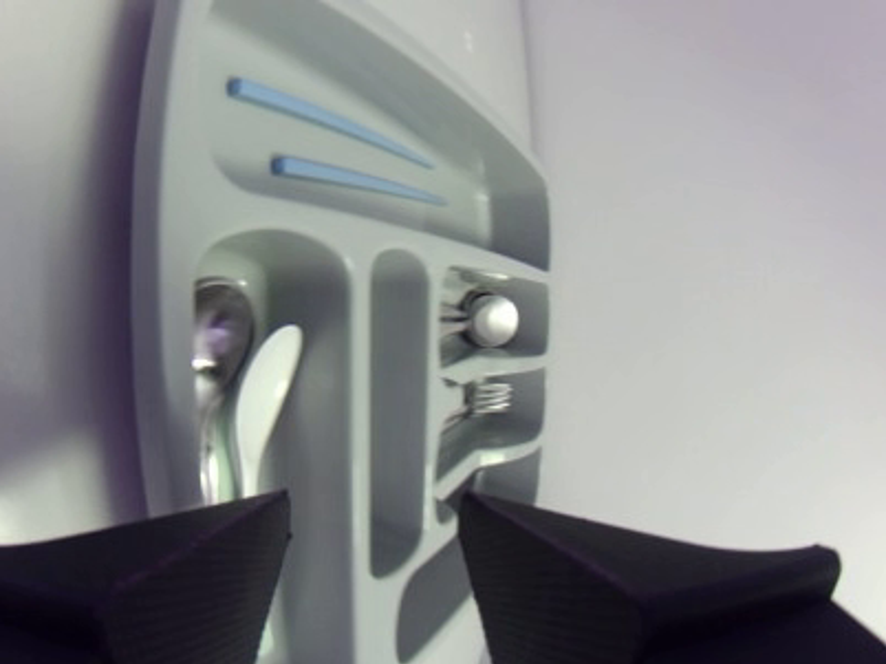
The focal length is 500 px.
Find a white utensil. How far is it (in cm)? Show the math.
Pixel: (272, 367)
Endpoints: (237, 473), (284, 326)
Size in the image = √((284 - 237)² + (473 - 326)²) = 154 px
Actual size ≈ 4.9 cm
Distance = focal length × actual size / size in the image = 500 × 4.9 / 154 = 15.9 cm
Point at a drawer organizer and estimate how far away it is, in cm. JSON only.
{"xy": [340, 186], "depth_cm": 20.9}
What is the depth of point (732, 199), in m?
0.50
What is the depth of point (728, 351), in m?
0.53
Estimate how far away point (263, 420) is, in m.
0.16
